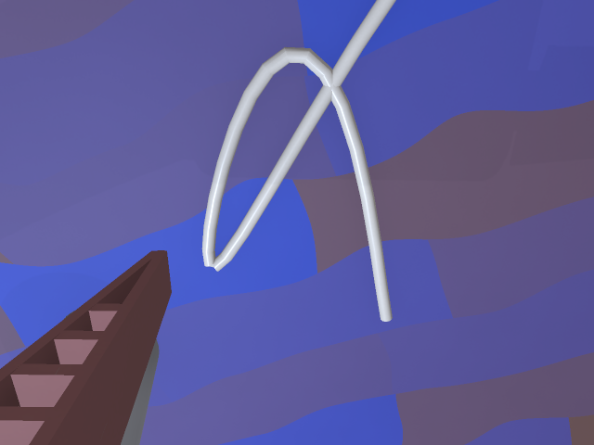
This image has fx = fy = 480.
depth at the spot at pixel (x=60, y=11): 0.156 metres
the spot at pixel (x=289, y=177) camera distance: 0.182 metres
camera-to-spot at pixel (x=459, y=9) distance: 0.156 metres
depth reading for the spot at pixel (x=441, y=239): 0.194 metres
the spot at pixel (x=459, y=9) → the spot at pixel (x=441, y=239) length: 0.085 metres
3D distance between the spot at pixel (x=286, y=170) and the spot at pixel (x=525, y=49): 0.090 metres
measured depth of the spot at pixel (x=379, y=188): 0.184 metres
